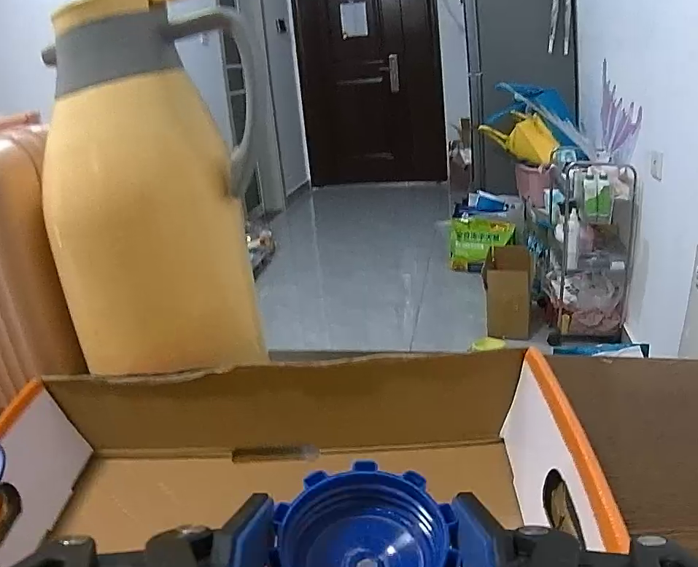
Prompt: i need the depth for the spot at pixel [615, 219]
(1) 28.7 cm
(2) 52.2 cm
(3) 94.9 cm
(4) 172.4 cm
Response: (4) 172.4 cm

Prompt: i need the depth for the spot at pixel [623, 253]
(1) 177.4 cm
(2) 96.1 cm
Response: (1) 177.4 cm

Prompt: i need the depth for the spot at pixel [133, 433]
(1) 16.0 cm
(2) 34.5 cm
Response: (2) 34.5 cm

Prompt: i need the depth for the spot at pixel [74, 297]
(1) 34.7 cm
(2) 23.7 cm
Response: (1) 34.7 cm

